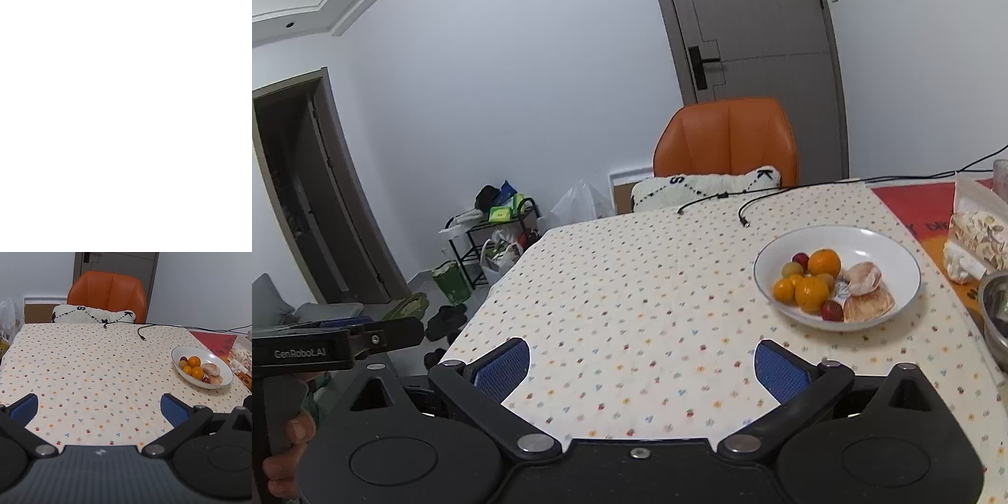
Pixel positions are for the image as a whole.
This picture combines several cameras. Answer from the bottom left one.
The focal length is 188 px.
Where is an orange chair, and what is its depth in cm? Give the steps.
Pixel: (107, 296)
Edge pixels: (73, 283), (147, 302)
Span in pixels = sqrt((147 - 73)**2 + (302 - 283)**2) = 76 px
Actual span ~ 45.3 cm
Distance from the camera = focal length * actual span / span in pixels = 188 * 45.3 / 76 = 112.1 cm
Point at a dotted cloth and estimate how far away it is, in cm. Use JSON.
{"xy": [92, 364], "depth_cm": 49.0}
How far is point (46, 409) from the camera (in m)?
0.336
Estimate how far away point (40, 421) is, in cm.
30.9
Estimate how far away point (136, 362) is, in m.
0.518
